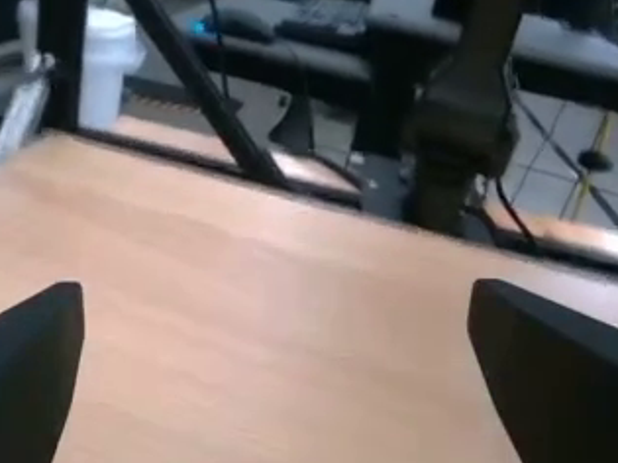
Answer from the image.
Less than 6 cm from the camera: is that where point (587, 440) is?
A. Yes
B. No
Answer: B
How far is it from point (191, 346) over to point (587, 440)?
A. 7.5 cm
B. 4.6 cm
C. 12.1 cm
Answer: C
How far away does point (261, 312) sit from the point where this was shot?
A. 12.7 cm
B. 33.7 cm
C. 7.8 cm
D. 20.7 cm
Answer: D
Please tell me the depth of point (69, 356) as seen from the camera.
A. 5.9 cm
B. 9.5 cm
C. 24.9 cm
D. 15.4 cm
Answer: B
